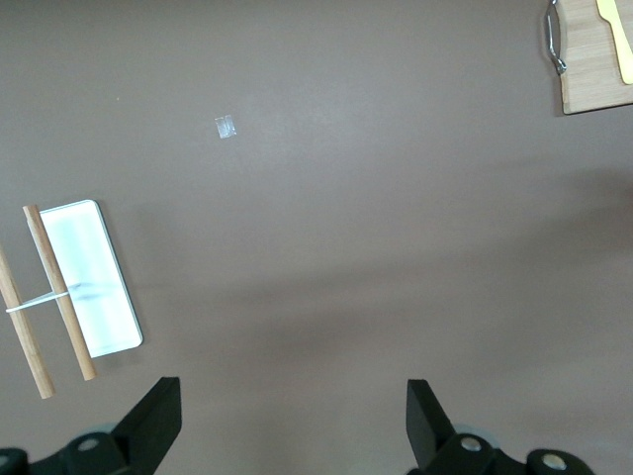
Measure pixel column 614, row 199 to pixel column 219, row 82, straight line. Give it in mm. Answer: 640 millimetres
Along the viewing direction, how far away is pixel column 528, row 154? Give it in mm. Answer: 590 millimetres
Say the depth of pixel column 456, row 162. Give it in mm. Answer: 589 millimetres
I'd like the distance from the camera to pixel column 614, row 199. Give it in mm. Answer: 602 millimetres
From where this photo was taken, how far away is pixel column 31, row 427? Give it in mm. Answer: 631 millimetres
How far off is pixel column 61, row 246 from whoever took this picture? Give it in mm. Answer: 585 millimetres
Depth of pixel column 164, row 101 from the viewer? Give it in mm. Answer: 567 millimetres
How much distance separates the camera from pixel column 219, row 82? Give it in mm. Answer: 565 millimetres
